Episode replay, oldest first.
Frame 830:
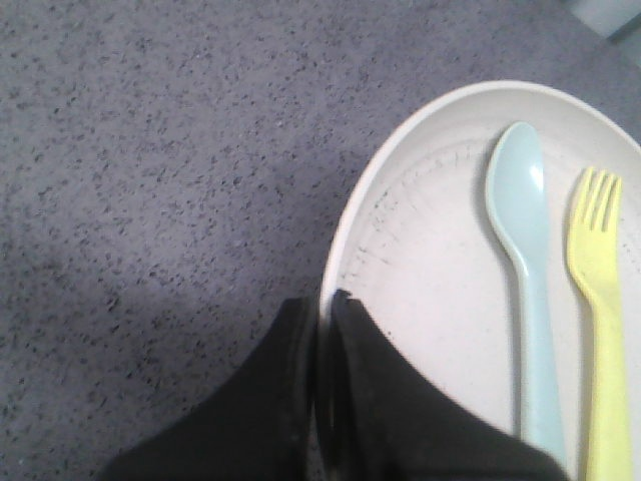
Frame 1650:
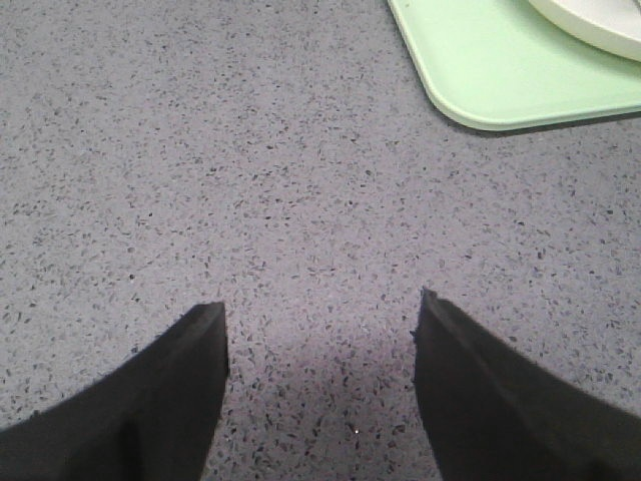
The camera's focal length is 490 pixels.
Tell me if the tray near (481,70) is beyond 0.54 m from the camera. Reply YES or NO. NO
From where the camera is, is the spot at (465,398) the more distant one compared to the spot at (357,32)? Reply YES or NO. NO
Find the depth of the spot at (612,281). 0.220 m
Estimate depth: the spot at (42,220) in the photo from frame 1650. 0.228 m
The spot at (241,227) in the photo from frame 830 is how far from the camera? 0.243 m
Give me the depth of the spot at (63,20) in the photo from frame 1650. 0.305 m
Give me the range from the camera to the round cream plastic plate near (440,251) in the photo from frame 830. 0.180 m
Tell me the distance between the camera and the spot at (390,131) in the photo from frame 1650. 0.263 m
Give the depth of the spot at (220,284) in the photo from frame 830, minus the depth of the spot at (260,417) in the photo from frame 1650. 0.042 m
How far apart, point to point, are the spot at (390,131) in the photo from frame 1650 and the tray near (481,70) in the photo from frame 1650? 0.074 m
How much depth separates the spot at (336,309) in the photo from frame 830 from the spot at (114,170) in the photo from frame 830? 0.111 m
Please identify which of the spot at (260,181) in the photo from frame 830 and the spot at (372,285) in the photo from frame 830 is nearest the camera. the spot at (372,285) in the photo from frame 830
